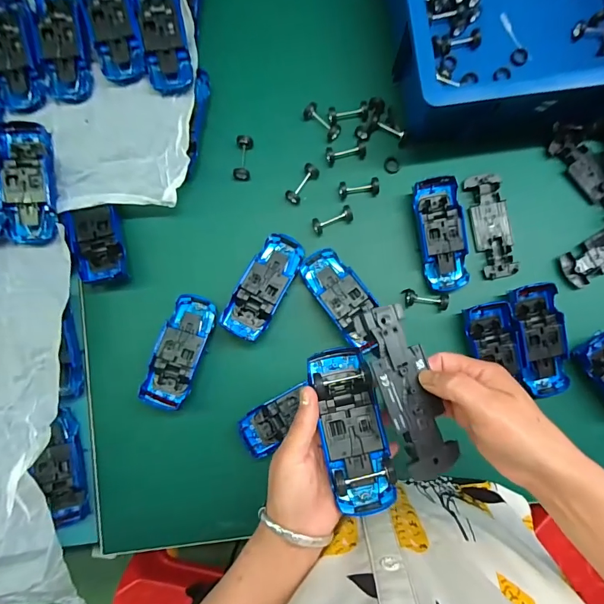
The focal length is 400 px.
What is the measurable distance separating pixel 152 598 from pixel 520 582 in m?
0.81

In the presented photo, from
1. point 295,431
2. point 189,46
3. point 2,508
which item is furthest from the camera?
point 189,46

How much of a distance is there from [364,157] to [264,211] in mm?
144

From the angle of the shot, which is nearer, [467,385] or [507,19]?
[467,385]

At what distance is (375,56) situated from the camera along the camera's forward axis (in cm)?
54.7

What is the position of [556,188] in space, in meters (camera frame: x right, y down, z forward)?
(0.327, -0.144, 0.518)

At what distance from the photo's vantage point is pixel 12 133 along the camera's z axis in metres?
0.49

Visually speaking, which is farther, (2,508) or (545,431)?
(2,508)

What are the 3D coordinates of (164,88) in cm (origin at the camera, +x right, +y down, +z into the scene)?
(-16.3, -25.2, 49.8)

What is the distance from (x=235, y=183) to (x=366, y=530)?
1.342 ft

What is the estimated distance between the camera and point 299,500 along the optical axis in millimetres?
284

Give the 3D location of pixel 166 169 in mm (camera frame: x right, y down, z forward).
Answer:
(-157, -152, 481)

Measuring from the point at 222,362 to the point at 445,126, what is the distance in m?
0.40

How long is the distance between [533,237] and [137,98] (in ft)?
1.70

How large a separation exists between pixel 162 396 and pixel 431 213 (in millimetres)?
378

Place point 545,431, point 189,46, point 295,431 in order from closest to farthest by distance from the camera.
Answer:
1. point 545,431
2. point 295,431
3. point 189,46

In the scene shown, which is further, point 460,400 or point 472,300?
point 472,300

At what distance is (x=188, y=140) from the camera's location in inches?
19.42

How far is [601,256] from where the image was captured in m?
0.49

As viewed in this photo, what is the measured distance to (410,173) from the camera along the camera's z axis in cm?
51.7

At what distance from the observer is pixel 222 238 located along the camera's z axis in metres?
0.52

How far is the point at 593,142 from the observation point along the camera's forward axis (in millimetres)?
512

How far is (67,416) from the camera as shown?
473 millimetres
